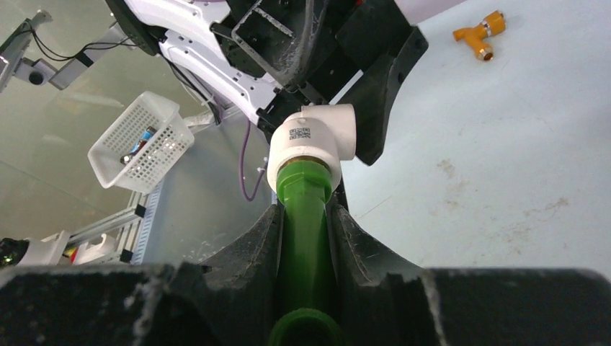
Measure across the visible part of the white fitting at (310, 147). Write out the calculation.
Actual size ≈ 4.8 cm
Edge pixels: (270, 149), (355, 146)
Size in the image = √((355 - 270)² + (149 - 146)²) = 85 px
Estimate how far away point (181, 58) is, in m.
0.488
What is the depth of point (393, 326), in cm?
4.6
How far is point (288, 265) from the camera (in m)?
0.105
